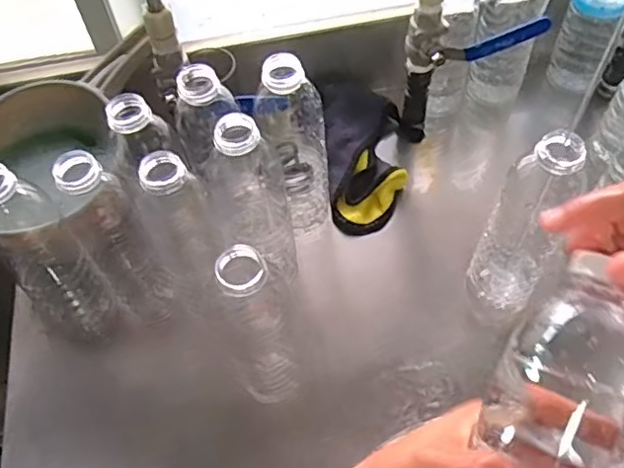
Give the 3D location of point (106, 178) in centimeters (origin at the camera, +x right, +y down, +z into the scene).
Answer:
(-15.4, -4.2, 44.7)

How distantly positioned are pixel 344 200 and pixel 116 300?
0.829 feet

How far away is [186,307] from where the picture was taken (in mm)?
591

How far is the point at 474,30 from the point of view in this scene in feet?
2.121

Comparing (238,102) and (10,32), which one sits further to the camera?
(10,32)

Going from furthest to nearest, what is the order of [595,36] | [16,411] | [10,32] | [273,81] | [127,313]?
[10,32] → [595,36] → [127,313] → [16,411] → [273,81]

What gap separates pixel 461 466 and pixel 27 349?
1.452 ft

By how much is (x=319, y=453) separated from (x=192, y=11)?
1.755ft

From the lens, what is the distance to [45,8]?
2.434 ft

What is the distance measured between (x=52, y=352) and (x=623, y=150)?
60.0 cm

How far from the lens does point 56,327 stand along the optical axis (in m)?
0.568

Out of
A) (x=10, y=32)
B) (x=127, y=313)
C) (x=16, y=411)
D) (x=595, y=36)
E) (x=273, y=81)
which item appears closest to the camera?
(x=273, y=81)

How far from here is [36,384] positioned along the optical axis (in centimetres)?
54.3

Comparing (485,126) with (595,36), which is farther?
(485,126)

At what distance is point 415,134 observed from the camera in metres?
0.701

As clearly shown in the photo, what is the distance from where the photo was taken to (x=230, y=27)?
727 millimetres

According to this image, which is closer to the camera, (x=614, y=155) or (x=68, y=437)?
(x=68, y=437)

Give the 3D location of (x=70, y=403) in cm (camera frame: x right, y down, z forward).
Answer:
(-21.6, 15.1, 53.4)

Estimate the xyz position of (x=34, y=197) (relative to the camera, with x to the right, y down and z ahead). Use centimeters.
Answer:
(-21.1, -2.7, 45.4)

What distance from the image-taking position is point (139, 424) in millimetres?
520

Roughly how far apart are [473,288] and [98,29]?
0.508m

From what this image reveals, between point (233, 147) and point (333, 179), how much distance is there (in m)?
0.222

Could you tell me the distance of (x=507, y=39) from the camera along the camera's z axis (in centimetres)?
56.2
